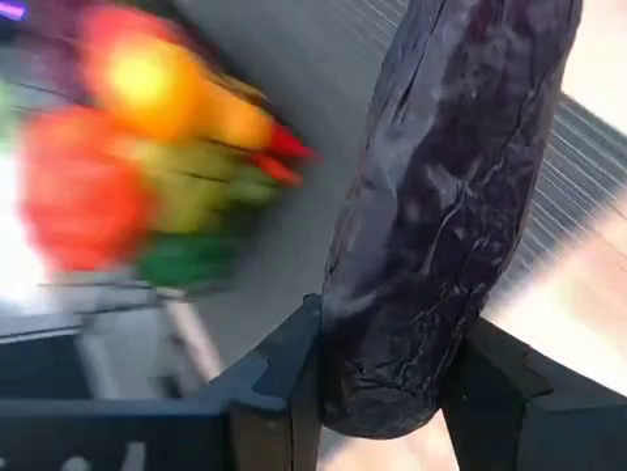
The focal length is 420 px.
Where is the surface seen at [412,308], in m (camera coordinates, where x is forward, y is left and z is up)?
(0.074, -0.018, -0.013)

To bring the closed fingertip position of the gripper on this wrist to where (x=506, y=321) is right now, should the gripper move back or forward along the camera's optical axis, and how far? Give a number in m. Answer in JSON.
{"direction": "forward", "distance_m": 0.137}

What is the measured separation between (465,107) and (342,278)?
0.116 ft

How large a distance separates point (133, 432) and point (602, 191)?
25.2 cm

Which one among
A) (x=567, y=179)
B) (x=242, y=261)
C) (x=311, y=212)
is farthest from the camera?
(x=242, y=261)

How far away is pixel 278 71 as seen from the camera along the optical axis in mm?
372

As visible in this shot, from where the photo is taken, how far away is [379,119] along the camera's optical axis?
7.0 cm

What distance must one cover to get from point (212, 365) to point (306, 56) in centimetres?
29.4

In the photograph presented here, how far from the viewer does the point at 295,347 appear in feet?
0.245

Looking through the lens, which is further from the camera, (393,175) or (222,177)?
(222,177)

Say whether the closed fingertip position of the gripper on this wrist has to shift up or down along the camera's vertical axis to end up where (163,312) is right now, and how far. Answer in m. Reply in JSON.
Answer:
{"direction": "down", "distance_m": 0.063}

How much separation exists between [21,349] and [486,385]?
2.645 m

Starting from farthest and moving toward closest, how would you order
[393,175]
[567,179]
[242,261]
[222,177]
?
[242,261], [222,177], [567,179], [393,175]

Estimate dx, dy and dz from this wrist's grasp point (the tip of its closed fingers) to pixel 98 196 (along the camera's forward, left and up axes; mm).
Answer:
(133, 136, 41)

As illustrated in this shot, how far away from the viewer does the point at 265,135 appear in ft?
0.994

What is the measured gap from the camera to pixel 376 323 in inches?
2.97

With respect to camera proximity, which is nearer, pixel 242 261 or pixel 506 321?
pixel 506 321

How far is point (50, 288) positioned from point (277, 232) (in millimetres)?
166

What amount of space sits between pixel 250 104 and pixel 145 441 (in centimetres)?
27.3

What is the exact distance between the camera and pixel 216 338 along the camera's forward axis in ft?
1.348

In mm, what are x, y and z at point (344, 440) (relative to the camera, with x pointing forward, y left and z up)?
(314, -23, -153)

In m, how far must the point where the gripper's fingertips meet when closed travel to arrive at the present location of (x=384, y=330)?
0.032

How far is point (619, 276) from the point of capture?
0.210m

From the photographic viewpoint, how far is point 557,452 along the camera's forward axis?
0.167 ft

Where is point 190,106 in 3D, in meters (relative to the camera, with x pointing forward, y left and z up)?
(0.237, 0.067, 0.070)

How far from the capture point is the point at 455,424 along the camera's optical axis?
84 mm
